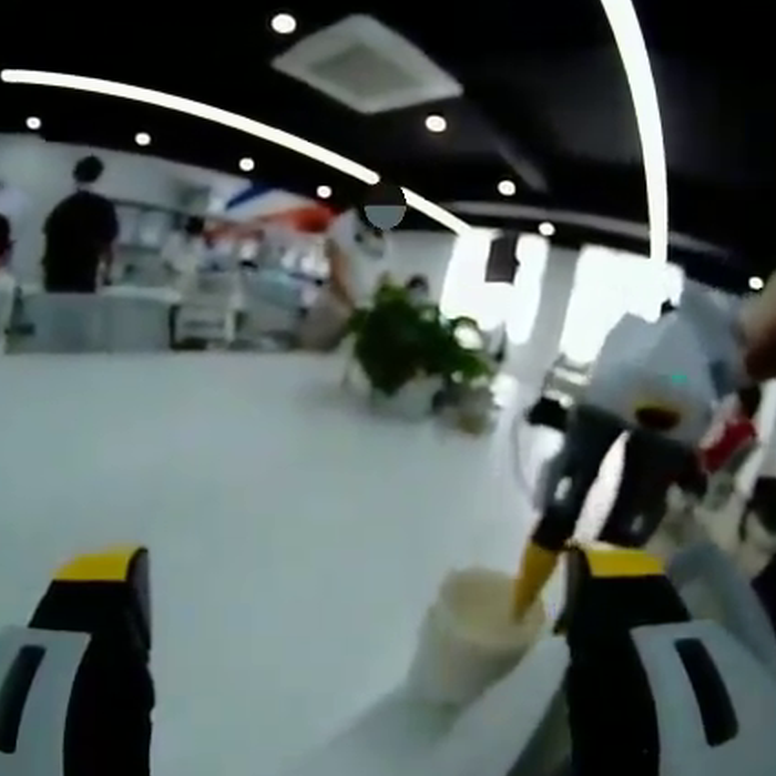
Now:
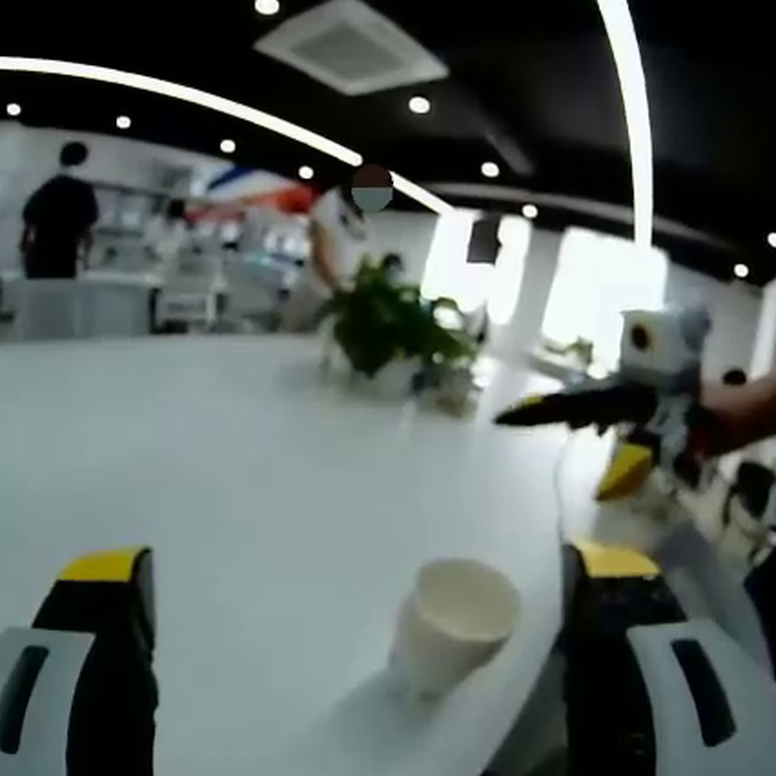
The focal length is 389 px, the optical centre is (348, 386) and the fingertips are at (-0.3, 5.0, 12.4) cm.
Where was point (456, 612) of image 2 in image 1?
[477, 621]
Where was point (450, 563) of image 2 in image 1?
[471, 574]
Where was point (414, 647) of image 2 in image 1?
[436, 659]
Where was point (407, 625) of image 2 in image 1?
[429, 637]
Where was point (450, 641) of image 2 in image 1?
[473, 651]
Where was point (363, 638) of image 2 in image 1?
[384, 651]
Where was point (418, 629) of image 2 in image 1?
[440, 641]
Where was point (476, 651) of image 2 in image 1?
[498, 661]
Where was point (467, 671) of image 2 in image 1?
[489, 681]
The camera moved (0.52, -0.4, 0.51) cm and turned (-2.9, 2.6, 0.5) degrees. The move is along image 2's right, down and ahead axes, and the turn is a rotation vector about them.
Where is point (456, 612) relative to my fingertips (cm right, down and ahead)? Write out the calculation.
In image 1: (477, 621)
Lens distortion: too large to triangulate
Depth ≈ 18.9 cm
Right of the camera ≈ 6.2 cm
Down from the camera ≈ 13.0 cm
Offset = (right, down, depth) - fingertips = (6.2, 13.0, 18.9) - (-0.3, 5.0, 12.4) = (6.5, 8.0, 6.5) cm
Between the fingers? no
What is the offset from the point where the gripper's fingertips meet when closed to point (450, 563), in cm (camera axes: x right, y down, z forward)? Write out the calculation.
In image 1: (471, 574)
Lens distortion: too large to triangulate
Depth ≈ 22.5 cm
Right of the camera ≈ 6.6 cm
Down from the camera ≈ 11.4 cm
Offset = (right, down, depth) - fingertips = (6.6, 11.4, 22.5) - (-0.3, 5.0, 12.4) = (6.9, 6.4, 10.1) cm
Between the fingers? no
